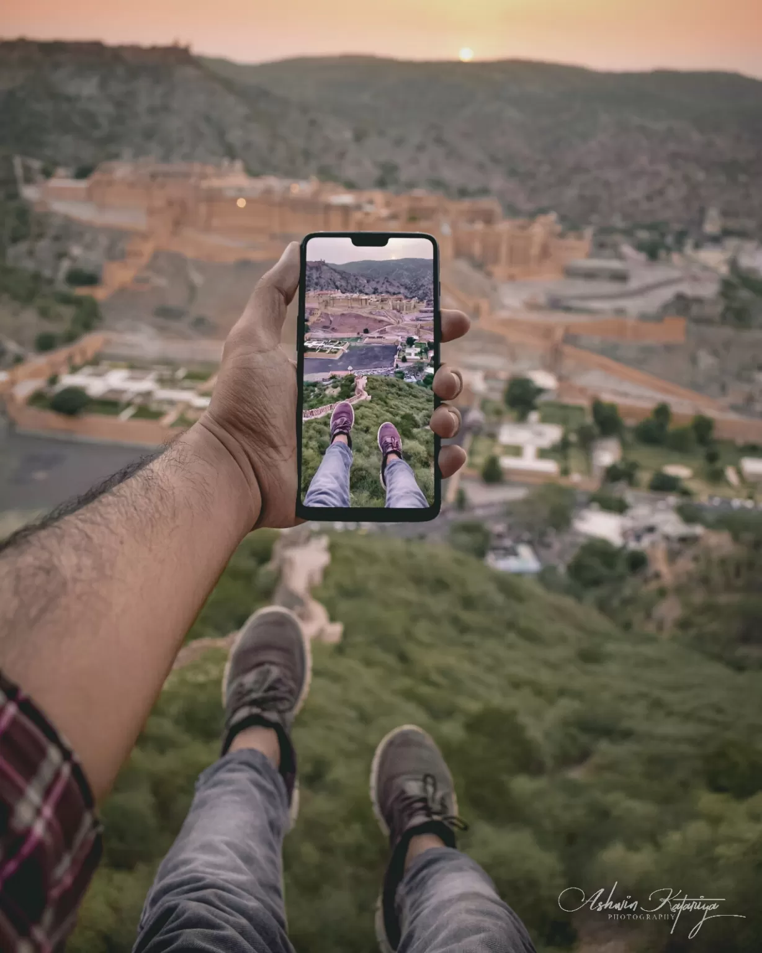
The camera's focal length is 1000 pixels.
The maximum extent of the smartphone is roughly 15.5 cm.
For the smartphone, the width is 7.1 cm.
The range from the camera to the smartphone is 54.0 cm.
